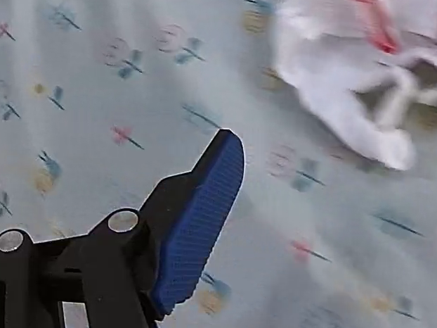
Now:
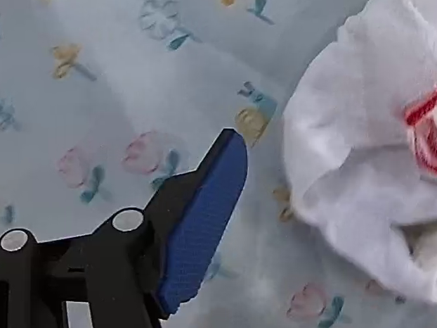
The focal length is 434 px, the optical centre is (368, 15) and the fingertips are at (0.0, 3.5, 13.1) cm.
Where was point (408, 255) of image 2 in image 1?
[365, 118]
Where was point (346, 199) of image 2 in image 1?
[318, 73]
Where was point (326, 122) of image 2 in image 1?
[305, 13]
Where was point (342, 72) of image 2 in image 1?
out of view
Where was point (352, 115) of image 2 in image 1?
[324, 10]
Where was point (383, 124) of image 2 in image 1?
[345, 14]
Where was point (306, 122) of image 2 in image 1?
[291, 11]
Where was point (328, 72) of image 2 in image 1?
out of view
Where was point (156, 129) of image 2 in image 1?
[183, 23]
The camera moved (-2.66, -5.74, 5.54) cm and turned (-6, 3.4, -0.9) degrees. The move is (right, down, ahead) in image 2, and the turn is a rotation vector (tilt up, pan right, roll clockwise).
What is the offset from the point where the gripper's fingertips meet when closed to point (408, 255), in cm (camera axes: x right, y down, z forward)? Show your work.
Same point in image 1: (365, 118)
Lens distortion: too large to triangulate
Depth by eye ≈ 13.2 cm
Right of the camera ≈ 1.4 cm
Down from the camera ≈ 8.2 cm
From the fingertips = (right, down, depth) - fingertips = (1.4, 8.2, 13.2) - (0.0, 3.5, 13.1) = (1.4, 4.7, 0.1) cm
Between the fingers? no
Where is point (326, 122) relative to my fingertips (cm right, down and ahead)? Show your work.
Same point in image 1: (305, 13)
Lens distortion: small
Without the rotation = (305, 13) rotated by (6, -3.4, 0.9) degrees = (278, -34)
Disparity in y = -34 - 122 = -156 px
Pixels from centre = -34 - 15 = -49 px
Depth = (focal length × move down - pixels from centre × move ahead) / disparity = (434 × (-5.74) - (-49) × 5.54) / (-156) = (-2491.16 - (-271.46)) / (-156) = -2219.7 / (-156) = 14.2 cm
Right of the camera = (x - centre x) × depth / focal length = (326 - 368) × 14.2 / 434 = -1.4 cm
Down from the camera = (y - centre y) × depth / focal length = (122 - 15) × 14.2 / 434 = 3.5 cm
From the fingertips = (right, down, depth) - fingertips = (-1.4, 3.5, 14.2) - (0.0, 3.5, 13.1) = (-1.4, 0.0, 1.1) cm
Between the fingers? maybe
